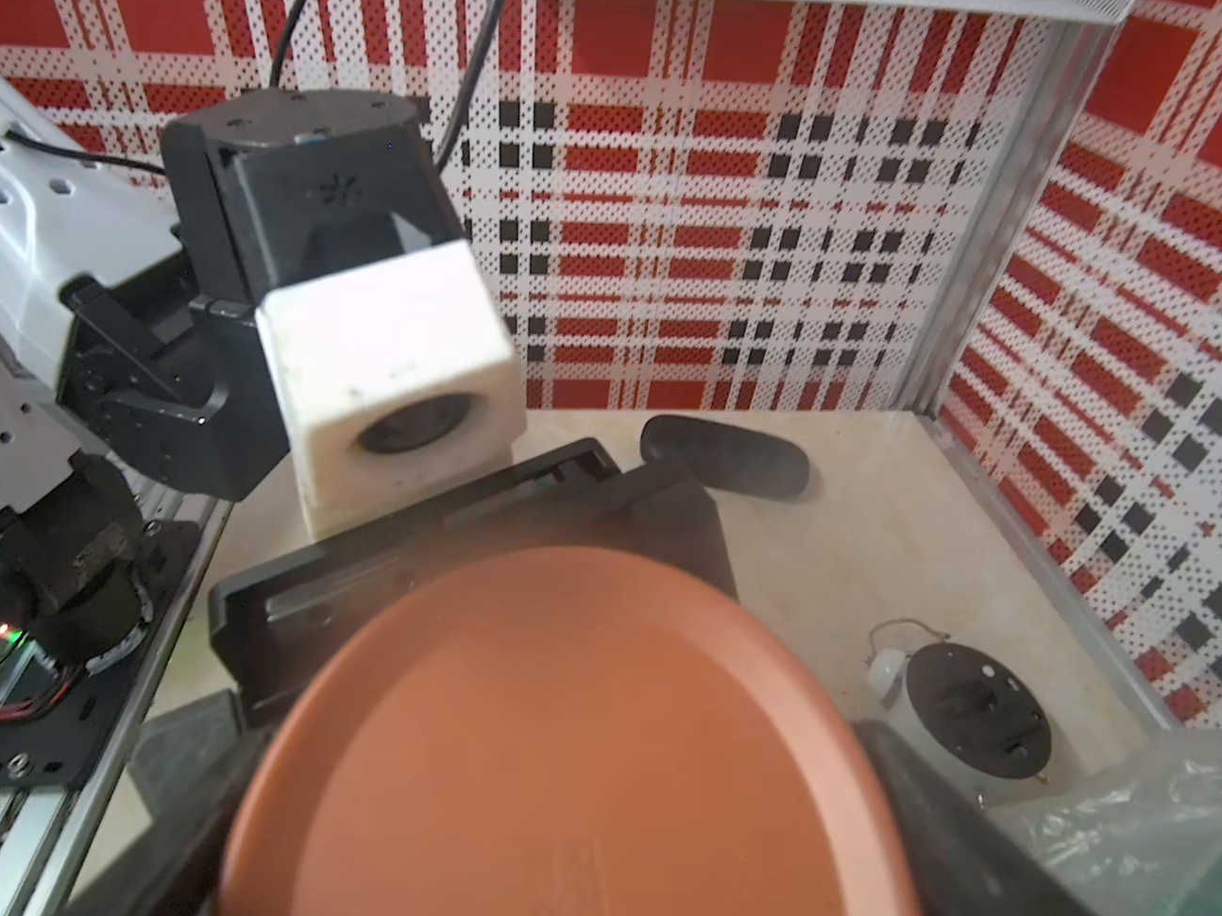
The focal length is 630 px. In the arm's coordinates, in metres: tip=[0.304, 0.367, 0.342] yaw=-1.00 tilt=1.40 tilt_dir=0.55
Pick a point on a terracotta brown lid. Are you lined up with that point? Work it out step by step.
Terracotta brown lid: pixel (566, 797)
Spot straight below the gripper: (560, 786)
Offset right in the image ≈ 0.000 m
Offset up in the image ≈ -0.008 m
Image right, in the arm's axes = (cos(yaw), sin(yaw)) = (cos(-1.00), sin(-1.00)) = (0.540, -0.841)
Image up, in the arm's axes = (-sin(yaw), cos(yaw)) = (0.841, 0.540)
Move = offset right × image right + offset up × image up = 0.000 × (0.540, -0.841) + (-0.008) × (0.841, 0.540) = (-0.007, -0.004) m
Target = tip + move = (0.304, 0.367) + (-0.007, -0.004) = (0.297, 0.363) m
Length of the move = √((-0.007)² + (-0.004)²) = 0.008 m
Lined up (within 0.02 m)? 0.008 < 0.02, so yes
